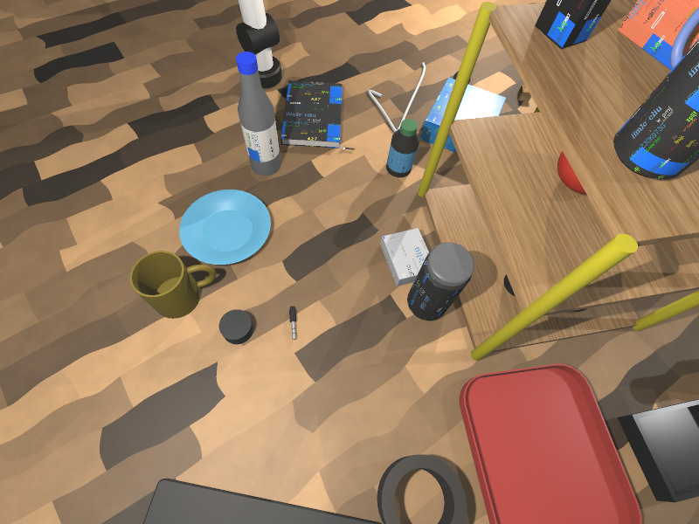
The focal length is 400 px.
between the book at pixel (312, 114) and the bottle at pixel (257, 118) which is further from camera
book
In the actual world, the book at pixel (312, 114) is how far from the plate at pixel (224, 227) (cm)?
31.4
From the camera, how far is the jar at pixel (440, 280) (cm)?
53.1
